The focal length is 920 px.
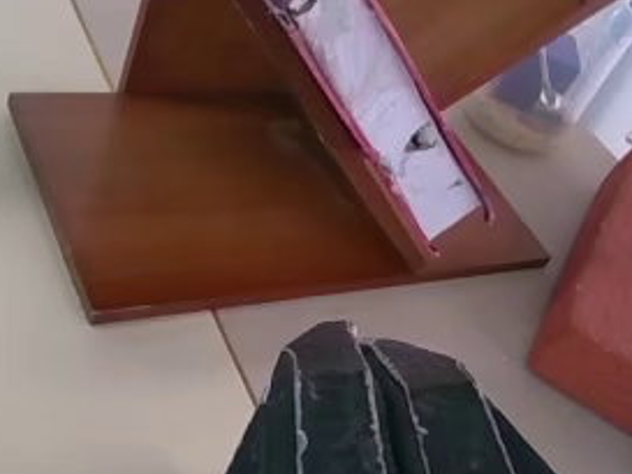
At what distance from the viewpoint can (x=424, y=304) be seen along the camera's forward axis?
511mm

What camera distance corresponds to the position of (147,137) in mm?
509

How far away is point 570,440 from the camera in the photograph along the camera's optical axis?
476 mm

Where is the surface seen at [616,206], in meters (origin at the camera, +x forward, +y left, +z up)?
(0.583, -0.189, 0.019)

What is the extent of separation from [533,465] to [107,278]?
0.372m

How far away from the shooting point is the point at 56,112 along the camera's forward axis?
0.495 metres

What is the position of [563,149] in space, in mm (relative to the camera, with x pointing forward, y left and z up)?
(719, -192, 68)

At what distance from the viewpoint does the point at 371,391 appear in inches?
3.00

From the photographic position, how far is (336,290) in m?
0.487

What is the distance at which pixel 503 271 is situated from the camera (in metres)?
0.562

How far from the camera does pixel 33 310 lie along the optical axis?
1.336 feet

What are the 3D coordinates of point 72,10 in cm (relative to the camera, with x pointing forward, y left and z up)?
(58.5, 15.5, 14.5)

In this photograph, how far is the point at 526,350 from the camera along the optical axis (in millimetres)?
516
